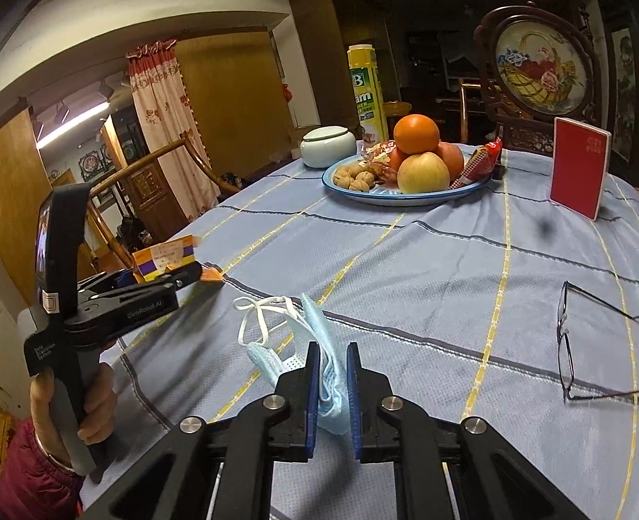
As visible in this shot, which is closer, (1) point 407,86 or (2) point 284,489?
(2) point 284,489

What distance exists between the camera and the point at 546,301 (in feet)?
0.578

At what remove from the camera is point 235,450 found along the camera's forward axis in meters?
0.054

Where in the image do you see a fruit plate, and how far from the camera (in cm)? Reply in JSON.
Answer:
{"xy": [403, 196], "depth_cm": 34.4}

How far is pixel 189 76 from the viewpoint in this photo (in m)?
1.465

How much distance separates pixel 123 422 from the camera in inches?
6.68

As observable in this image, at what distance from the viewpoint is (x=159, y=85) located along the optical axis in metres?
1.294

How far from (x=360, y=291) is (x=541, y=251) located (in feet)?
0.702

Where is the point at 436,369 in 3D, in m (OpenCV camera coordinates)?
(0.082, 0.076, 0.166)

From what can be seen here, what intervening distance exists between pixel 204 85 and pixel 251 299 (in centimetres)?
204.6

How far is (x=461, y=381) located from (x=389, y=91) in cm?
308.4

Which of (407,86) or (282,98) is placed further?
(407,86)

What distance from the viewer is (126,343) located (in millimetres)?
259

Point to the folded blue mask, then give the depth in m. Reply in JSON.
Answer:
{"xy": [328, 370], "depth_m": 0.132}

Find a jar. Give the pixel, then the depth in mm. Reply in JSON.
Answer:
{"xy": [328, 146], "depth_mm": 565}

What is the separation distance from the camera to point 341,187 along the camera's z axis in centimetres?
43.5

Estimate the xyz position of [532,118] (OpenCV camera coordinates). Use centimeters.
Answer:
(37.5, -26.8, 32.4)

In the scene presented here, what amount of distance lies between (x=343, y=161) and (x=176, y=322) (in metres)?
0.451

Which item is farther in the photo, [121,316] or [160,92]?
[160,92]

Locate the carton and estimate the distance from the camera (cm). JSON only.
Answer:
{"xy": [165, 258], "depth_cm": 21.1}

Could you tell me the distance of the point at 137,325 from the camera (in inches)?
5.39

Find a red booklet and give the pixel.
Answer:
(579, 168)
